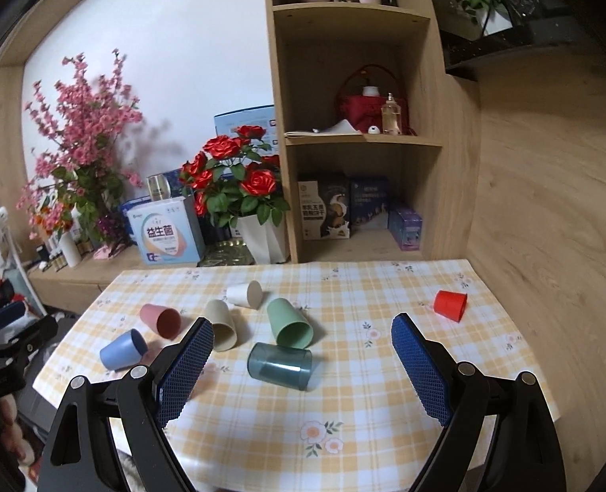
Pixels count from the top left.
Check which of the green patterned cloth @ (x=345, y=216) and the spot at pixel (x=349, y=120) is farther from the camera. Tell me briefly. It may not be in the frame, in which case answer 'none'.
none
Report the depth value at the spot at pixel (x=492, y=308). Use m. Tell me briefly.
The spot at pixel (x=492, y=308) has a depth from the camera of 0.453 meters.
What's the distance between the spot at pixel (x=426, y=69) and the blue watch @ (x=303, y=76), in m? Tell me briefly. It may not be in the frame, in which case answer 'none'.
none
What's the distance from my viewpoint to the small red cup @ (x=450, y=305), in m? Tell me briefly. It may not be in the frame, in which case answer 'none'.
Looking through the camera, the small red cup @ (x=450, y=305) is about 0.437 meters away.
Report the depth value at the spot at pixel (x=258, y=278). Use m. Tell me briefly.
The spot at pixel (x=258, y=278) has a depth from the camera of 0.667 meters.
